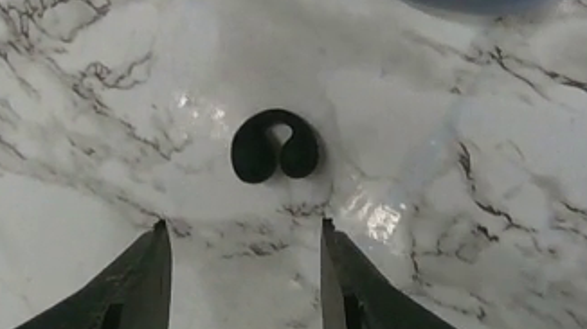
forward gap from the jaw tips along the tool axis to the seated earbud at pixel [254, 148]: 6 centimeters
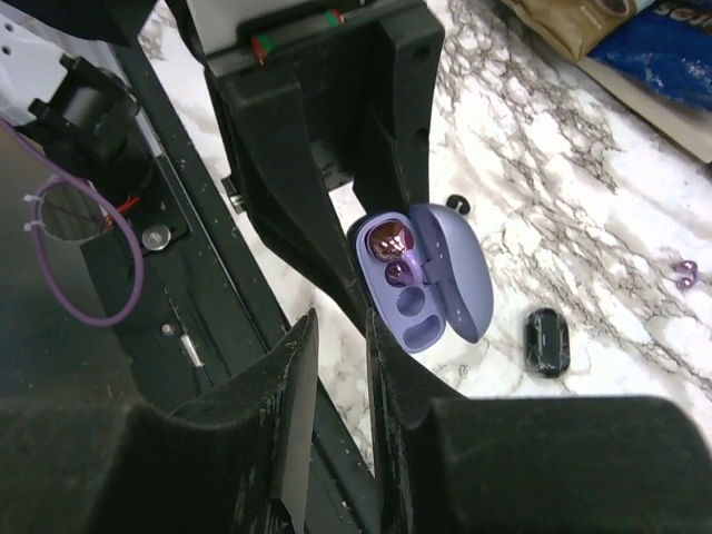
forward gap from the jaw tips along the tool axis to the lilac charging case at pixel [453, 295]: 2 centimeters
